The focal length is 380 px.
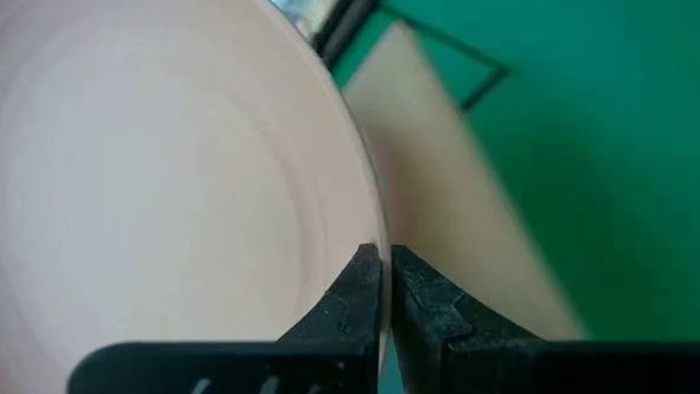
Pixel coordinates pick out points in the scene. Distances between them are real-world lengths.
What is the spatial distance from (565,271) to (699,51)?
0.585 ft

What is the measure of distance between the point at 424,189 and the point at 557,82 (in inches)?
6.91

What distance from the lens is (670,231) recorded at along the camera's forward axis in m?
0.260

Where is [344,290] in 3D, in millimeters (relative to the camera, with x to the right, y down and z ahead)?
(-1, 19, 77)

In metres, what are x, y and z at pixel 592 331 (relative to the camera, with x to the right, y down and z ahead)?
(0.190, 0.106, 0.295)

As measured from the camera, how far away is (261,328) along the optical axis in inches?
5.91

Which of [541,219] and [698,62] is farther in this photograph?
[541,219]

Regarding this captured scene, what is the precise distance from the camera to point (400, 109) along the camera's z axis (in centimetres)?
26.9

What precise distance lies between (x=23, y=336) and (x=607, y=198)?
374mm

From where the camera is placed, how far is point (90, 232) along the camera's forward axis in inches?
6.48

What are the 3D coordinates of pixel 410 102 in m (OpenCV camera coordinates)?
(0.041, -0.065, 0.264)

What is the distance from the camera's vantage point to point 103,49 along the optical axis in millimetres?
139

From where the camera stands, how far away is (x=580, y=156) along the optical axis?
30.7 cm

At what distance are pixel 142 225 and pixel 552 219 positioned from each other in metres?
0.307

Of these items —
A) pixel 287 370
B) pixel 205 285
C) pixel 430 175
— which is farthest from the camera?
pixel 430 175

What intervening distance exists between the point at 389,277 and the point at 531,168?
293mm

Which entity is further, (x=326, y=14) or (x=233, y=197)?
(x=326, y=14)

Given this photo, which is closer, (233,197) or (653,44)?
(233,197)

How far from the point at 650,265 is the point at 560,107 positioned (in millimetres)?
141

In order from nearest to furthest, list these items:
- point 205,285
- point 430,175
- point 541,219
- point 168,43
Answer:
point 168,43
point 205,285
point 430,175
point 541,219

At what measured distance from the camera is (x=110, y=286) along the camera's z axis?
0.167m

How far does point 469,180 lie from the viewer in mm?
225

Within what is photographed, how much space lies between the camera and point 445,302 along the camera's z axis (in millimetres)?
71
